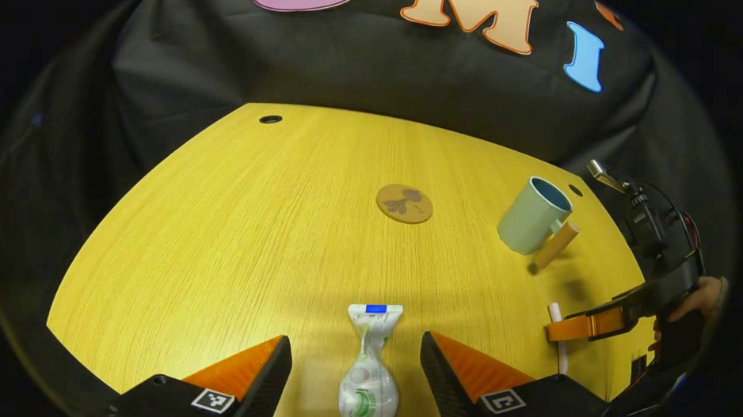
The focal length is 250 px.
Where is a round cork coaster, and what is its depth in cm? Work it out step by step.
Location: (402, 202)
Edge pixels: (376, 198), (431, 209)
Size in the image = √((431 - 376)² + (209 - 198)²) = 56 px
Real size ≈ 7.9 cm
Distance from the camera = focal length × real size / size in the image = 250 × 7.9 / 56 = 35.3 cm
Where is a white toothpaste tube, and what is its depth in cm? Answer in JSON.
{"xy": [367, 394], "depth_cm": 15.4}
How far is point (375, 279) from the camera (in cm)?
25.6
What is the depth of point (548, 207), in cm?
23.7
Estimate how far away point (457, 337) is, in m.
0.221
